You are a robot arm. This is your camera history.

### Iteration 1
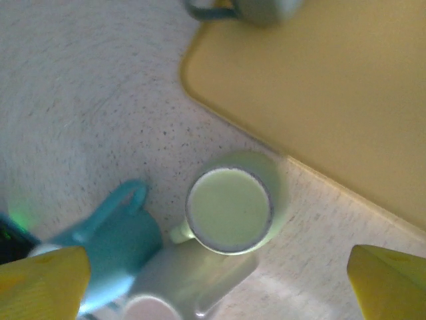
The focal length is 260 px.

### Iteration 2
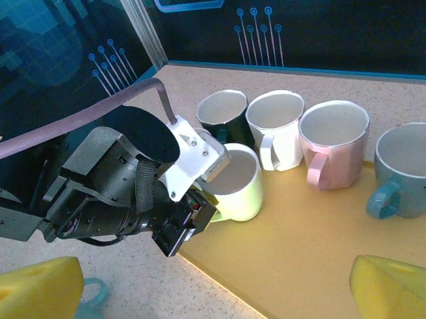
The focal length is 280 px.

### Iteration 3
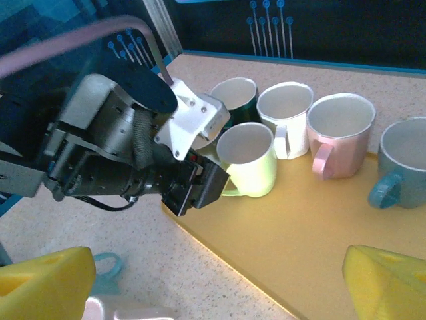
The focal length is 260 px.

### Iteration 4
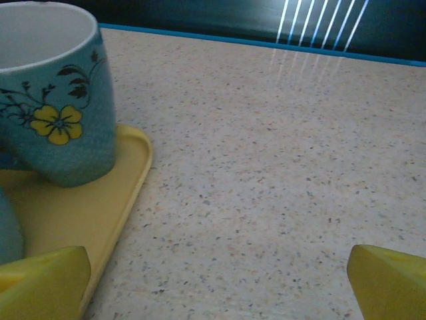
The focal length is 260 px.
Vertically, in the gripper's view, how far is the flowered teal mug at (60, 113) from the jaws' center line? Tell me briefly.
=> Approximately 3.5 cm up.
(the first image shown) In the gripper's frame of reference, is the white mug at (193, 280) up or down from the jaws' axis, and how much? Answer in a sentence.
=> That's 9.5 cm down, gripper frame.
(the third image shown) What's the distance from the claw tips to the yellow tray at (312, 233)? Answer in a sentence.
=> That's about 31.0 cm.
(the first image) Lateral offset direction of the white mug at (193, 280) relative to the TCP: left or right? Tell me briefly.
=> Left!
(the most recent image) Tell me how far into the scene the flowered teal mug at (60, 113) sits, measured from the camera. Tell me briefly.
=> Somewhere near 13.5 cm.
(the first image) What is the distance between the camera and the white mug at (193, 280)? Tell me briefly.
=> 19.7 cm from the camera.
